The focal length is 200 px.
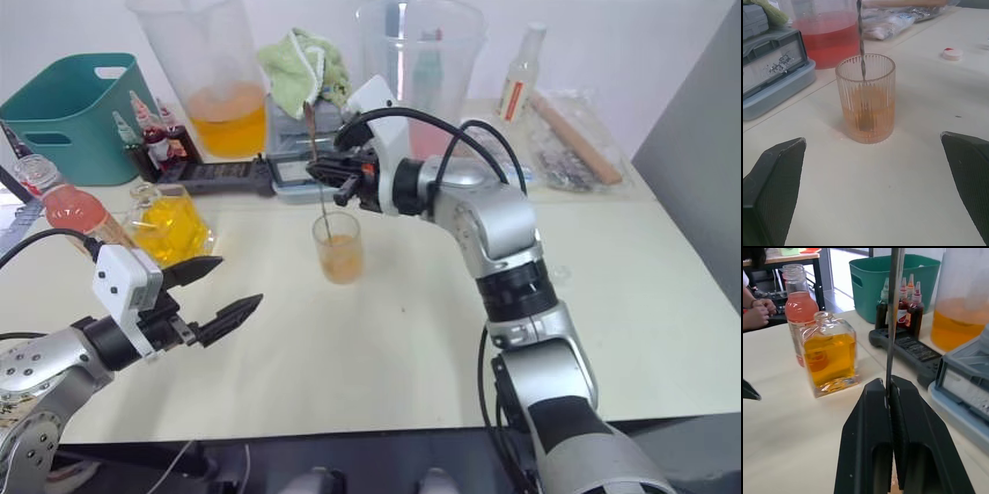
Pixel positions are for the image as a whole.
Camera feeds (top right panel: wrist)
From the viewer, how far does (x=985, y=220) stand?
0.233 ft

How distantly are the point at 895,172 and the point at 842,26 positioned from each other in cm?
30.5

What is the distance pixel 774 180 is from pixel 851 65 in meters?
0.206

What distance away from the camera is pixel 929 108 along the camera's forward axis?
0.309 meters

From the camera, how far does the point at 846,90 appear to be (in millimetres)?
229

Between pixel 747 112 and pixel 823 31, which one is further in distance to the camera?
pixel 823 31

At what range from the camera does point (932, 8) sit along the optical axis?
0.598 meters

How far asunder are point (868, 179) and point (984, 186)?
16.4 centimetres

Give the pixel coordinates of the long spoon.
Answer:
(861, 48)

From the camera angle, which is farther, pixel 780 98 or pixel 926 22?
pixel 926 22

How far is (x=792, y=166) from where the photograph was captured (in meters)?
0.080

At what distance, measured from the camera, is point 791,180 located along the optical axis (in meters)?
0.078

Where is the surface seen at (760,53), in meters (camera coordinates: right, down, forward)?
(-0.166, -0.109, 0.309)

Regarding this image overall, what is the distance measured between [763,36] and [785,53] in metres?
0.047

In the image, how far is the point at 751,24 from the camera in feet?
1.061

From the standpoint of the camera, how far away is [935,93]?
1.096ft

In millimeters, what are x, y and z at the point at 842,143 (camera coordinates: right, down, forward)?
(-31, 27, 270)
